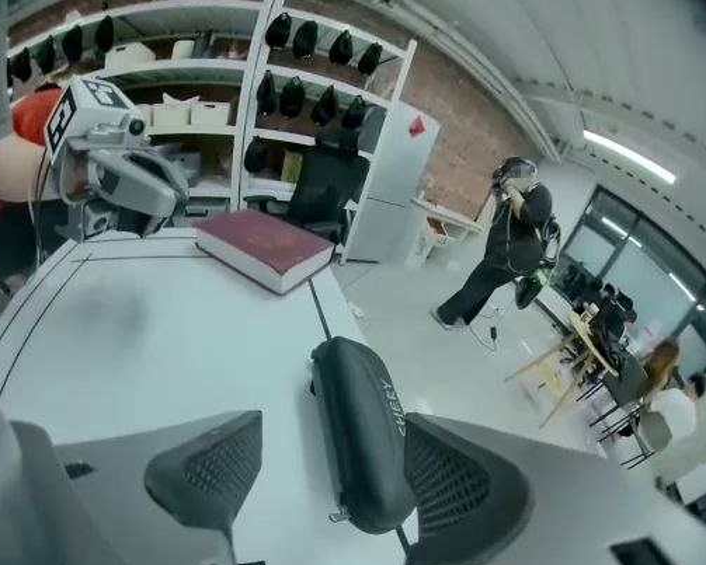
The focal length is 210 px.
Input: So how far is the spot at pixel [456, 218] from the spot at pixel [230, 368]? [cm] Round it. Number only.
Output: 289
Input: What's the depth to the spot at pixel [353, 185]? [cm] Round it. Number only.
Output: 128
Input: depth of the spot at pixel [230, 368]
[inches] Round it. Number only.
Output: 7
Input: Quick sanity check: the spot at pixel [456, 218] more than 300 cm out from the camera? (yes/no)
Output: No
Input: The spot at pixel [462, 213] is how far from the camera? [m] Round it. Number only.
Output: 3.23
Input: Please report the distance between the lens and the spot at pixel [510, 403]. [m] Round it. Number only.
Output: 1.29
